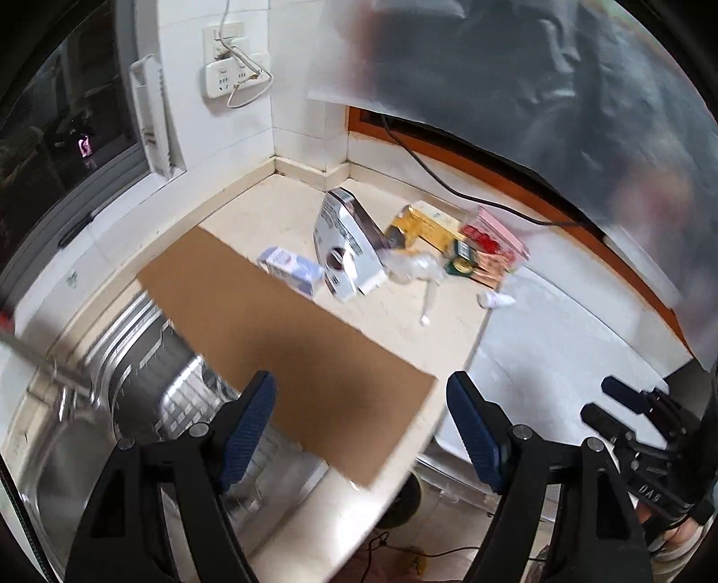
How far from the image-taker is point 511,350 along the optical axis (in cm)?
37.8

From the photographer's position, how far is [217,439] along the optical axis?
69mm

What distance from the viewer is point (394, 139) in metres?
0.428

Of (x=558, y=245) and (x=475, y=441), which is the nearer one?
(x=475, y=441)

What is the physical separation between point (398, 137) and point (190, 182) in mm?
407

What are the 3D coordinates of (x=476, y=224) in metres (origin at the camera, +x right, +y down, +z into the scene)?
(0.200, -0.133, 0.421)

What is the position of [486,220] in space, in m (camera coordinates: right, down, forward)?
(0.215, -0.139, 0.411)

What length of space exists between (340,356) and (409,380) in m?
0.092

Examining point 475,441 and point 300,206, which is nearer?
point 475,441

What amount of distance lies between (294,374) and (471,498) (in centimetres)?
77.3

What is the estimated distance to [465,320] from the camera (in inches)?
15.71

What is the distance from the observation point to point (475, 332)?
389 mm

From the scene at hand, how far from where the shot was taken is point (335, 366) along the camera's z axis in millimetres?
339

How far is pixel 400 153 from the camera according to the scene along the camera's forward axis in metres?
0.482

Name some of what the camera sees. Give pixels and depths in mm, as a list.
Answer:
- green tin (462,263): 428 mm
- silver-white box (346,242): 400 mm
- cardboard sheet (287,332): 361 mm
- pink box (498,233): 416 mm
- white tube (496,299): 404 mm
- yellow box (426,224): 469 mm

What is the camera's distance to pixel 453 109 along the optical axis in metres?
0.303

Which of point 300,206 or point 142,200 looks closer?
point 142,200

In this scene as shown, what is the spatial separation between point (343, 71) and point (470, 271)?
378 mm
